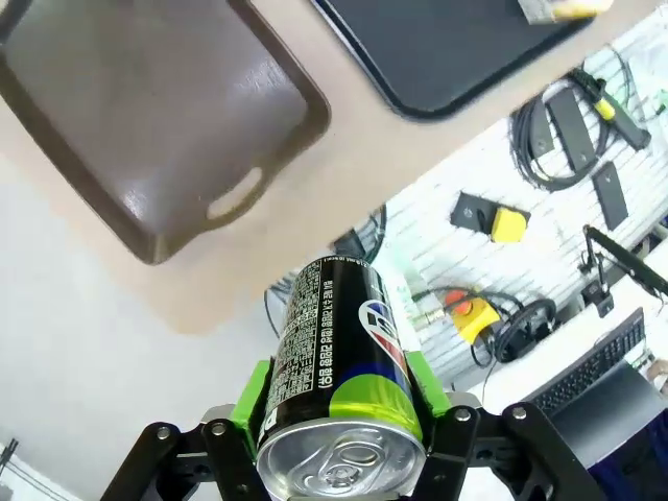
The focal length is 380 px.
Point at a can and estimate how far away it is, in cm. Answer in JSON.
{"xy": [341, 433], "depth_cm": 9.0}
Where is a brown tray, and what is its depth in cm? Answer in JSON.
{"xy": [170, 106], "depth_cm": 35.8}
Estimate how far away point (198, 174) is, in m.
0.398
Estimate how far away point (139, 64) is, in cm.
33.0
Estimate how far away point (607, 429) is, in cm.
67.5
